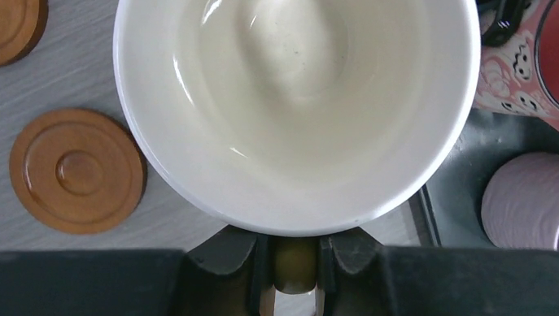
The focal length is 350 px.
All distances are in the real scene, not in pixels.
For the log: distance between pixel column 69, row 306 and pixel column 198, row 145? -> roughly 6.9 cm
How far apart, point to point, are pixel column 552, row 153 and pixel column 194, row 139? -> It comes to 33.6 cm.
How far is pixel column 552, row 153 from me, looking through this camera? -> Its depth is about 30.0 cm.
Give me the direct distance from pixel column 370, row 79 to pixel column 105, row 43. -> About 26.3 cm, straight-line.
i need the depth for pixel column 370, row 79 -> 11.2 cm, roughly.
How much more distant than pixel column 69, row 306 is pixel column 535, row 41? -> by 15.1 cm
